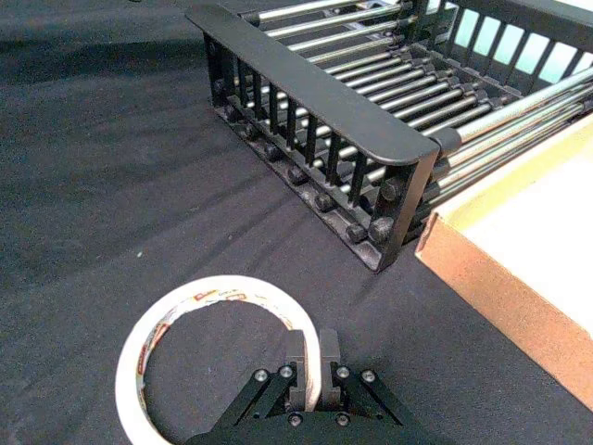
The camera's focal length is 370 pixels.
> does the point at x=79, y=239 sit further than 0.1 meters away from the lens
yes
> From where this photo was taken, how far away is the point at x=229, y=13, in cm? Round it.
~26 centimeters
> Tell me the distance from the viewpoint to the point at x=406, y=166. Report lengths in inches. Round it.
~6 inches
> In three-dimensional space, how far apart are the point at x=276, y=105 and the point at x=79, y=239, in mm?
~158 millimeters
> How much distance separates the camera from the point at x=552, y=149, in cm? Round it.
~25 centimeters
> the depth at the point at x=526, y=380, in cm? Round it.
~18 centimeters
